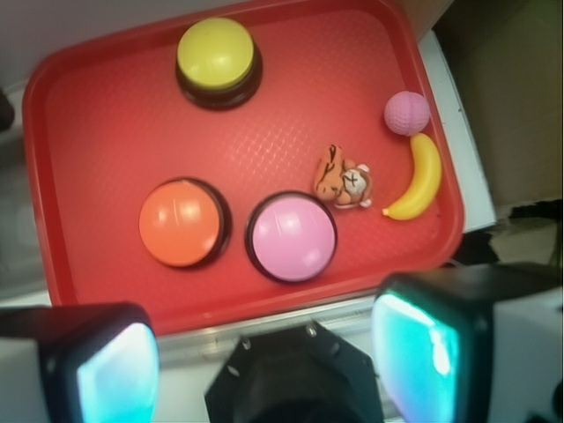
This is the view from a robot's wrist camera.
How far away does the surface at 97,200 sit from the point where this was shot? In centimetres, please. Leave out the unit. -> 28.5
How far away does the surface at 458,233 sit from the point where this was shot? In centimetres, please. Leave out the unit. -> 27.7
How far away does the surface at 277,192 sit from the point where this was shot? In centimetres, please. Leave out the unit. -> 26.8
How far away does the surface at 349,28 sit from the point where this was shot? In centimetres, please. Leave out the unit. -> 30.2
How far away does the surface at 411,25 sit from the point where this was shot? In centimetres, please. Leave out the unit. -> 28.5
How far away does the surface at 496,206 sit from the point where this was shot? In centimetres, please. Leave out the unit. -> 29.6
